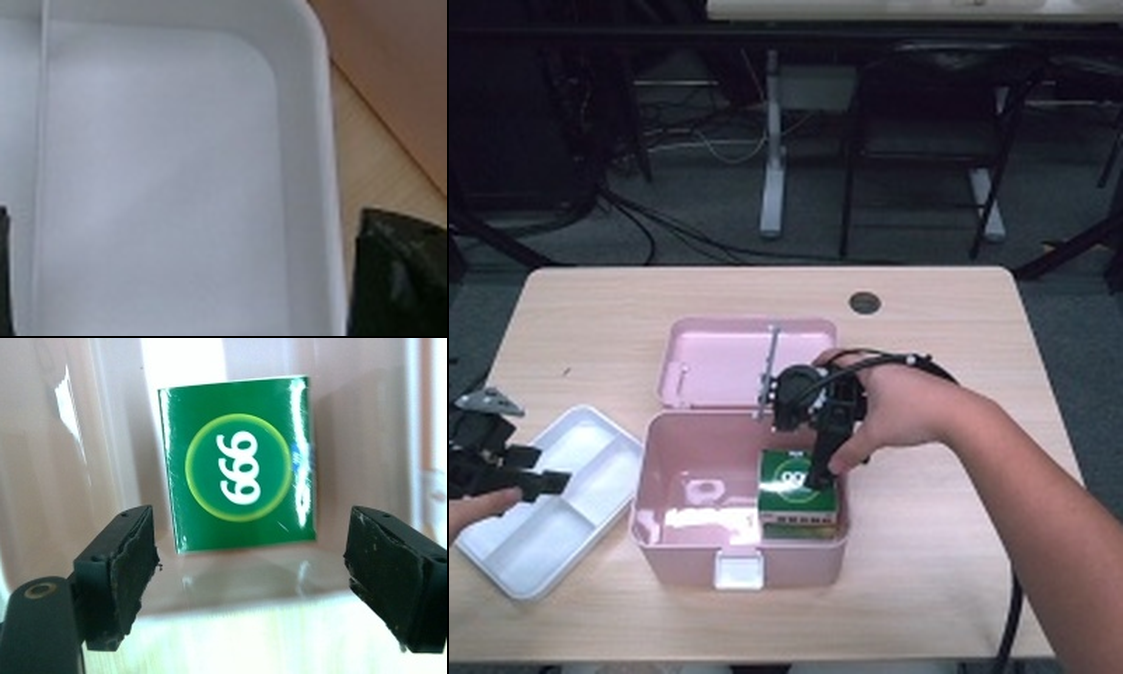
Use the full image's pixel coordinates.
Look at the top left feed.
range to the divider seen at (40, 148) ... 19.9 cm
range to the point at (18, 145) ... 20.7 cm
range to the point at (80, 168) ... 20.9 cm
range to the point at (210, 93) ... 22.7 cm
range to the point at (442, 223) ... 22.9 cm
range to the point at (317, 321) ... 19.5 cm
